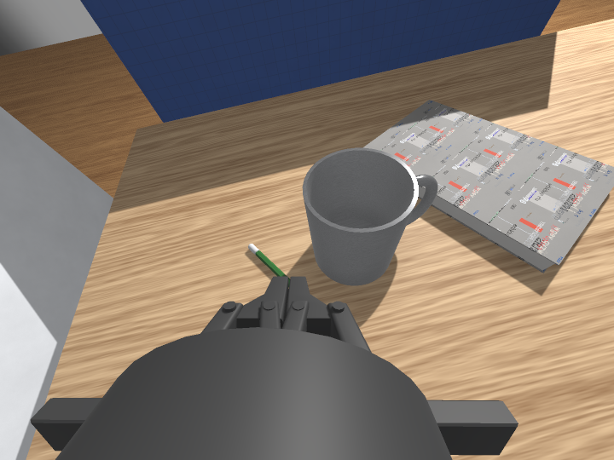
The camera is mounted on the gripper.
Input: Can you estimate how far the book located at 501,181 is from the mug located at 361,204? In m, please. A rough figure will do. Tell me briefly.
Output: roughly 0.17 meters
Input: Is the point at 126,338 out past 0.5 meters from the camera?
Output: no
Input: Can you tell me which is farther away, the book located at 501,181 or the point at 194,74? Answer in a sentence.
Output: The point at 194,74 lies farther out.
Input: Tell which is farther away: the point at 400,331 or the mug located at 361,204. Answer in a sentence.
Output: The mug located at 361,204 is further.
